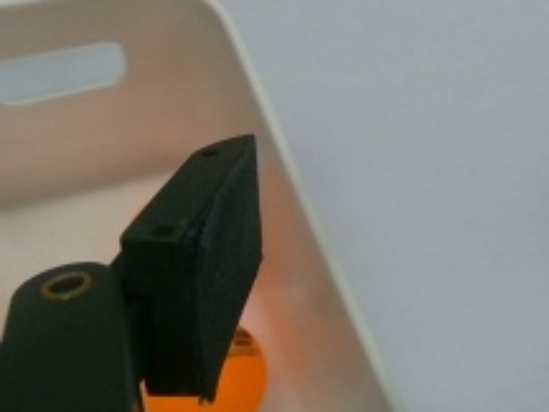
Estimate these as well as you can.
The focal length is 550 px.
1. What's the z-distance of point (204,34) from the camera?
17.9 centimeters
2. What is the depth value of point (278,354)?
22.1 centimeters
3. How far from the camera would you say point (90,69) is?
27.0 centimeters
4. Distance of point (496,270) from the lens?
24.8 centimeters
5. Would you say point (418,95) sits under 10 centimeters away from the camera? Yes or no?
no
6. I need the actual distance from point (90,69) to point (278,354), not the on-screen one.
15.7 centimeters
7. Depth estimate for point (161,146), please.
23.3 centimeters
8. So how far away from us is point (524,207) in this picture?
26.3 centimeters
